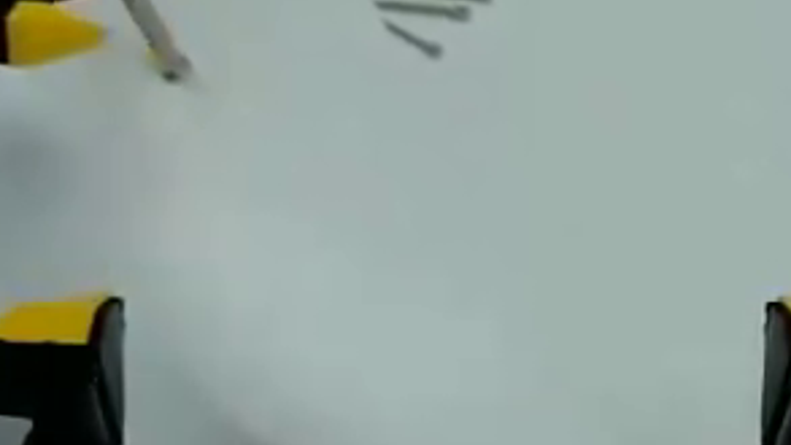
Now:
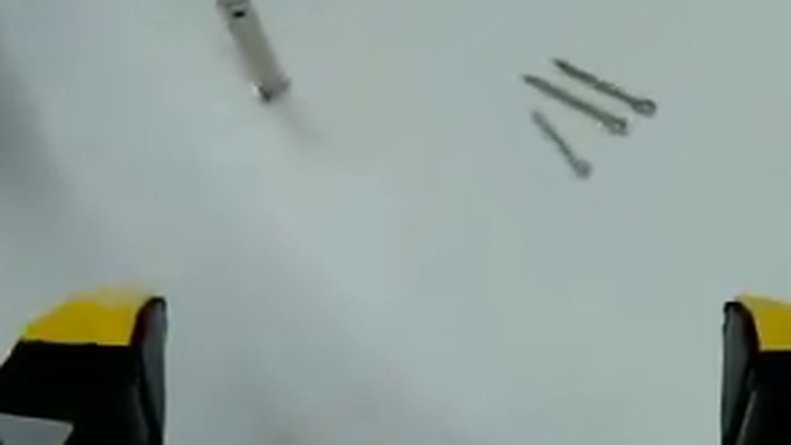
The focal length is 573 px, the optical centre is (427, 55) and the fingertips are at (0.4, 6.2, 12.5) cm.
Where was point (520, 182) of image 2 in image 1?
[384, 78]
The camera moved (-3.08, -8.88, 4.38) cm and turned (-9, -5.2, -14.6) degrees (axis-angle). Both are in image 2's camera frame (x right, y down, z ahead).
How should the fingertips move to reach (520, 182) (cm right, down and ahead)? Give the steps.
Same point in image 1: (384, 78)
Lens distortion: small
Corrected for the turn = (384, 78) rotated by (9, 5.2, 14.6) degrees = (443, -16)
Disparity in y = -16 - 182 = -198 px
Pixels from centre = -16 - 55 = -71 px
Depth = (focal length · move down - pixels from centre · move ahead) / disparity = (573 · (-8.88) - (-71) · 4.38) / (-198) = (-5088.24 - (-310.98)) / (-198) = -4777.26 / (-198) = 24.1 cm
Right of the camera ≈ 4.0 cm
Down from the camera ≈ 5.5 cm
Offset = (right, down, depth) - fingertips = (4.0, 5.5, 24.1) - (0.4, 6.2, 12.5) = (3.6, -0.7, 11.6) cm
Between the fingers? no
